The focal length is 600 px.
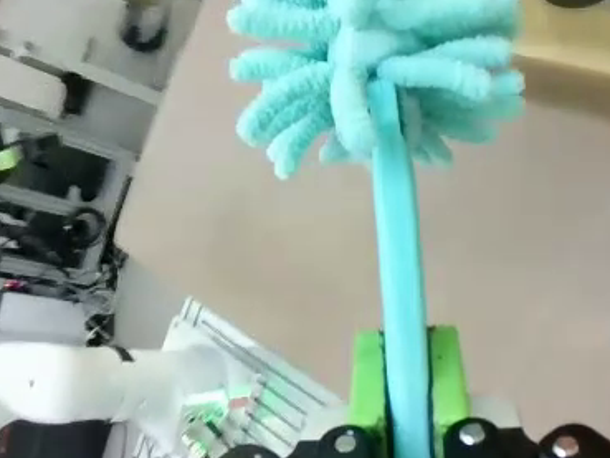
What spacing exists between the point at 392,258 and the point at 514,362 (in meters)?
0.481

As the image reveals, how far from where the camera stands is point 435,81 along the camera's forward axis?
0.129m

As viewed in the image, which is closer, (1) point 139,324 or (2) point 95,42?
(1) point 139,324

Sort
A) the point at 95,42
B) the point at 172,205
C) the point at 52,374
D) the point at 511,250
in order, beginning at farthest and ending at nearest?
the point at 95,42
the point at 172,205
the point at 52,374
the point at 511,250

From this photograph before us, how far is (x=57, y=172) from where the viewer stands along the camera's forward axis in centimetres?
229.3

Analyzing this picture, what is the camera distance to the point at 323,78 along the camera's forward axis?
13.8 centimetres

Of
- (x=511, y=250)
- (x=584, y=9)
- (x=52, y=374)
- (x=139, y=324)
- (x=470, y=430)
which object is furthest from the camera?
(x=139, y=324)

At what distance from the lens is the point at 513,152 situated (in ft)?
1.945

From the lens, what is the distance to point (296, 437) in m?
0.855

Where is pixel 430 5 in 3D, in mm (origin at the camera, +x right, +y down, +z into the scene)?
(28, -51, 129)

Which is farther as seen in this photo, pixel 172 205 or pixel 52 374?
pixel 172 205

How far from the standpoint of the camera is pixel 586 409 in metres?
0.500

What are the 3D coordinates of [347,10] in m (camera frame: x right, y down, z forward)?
(0.010, -0.049, 0.130)

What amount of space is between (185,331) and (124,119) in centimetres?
182.0

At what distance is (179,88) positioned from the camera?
0.970 metres

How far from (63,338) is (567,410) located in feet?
6.812

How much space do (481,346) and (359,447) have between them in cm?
50.9

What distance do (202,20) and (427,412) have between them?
0.956 meters

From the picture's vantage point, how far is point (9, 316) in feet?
6.758

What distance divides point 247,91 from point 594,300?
566 millimetres

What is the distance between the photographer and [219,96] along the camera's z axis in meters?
0.901

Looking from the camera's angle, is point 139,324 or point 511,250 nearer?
point 511,250

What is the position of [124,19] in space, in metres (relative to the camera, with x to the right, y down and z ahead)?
(-0.885, -1.012, 2.719)
